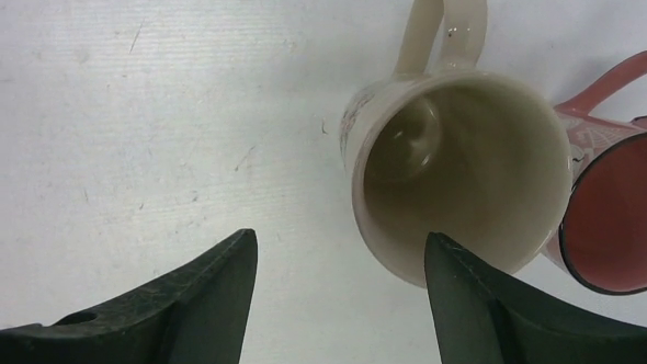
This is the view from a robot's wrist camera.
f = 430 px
Check: the pink mug at pixel x=630, y=230 lies to the left of the end effector? -> No.
For the next grasp on the cream mug at pixel x=454, y=150, shift left or shift right? -> Right.
Going 6 centimetres along the direction the fingers point: short of the cream mug at pixel x=454, y=150 still? -> Yes.
How far in the gripper's pointing direction does the pink mug at pixel x=630, y=230 lie beyond the fingertips (centimeters)? -> Approx. 6.3 centimetres.
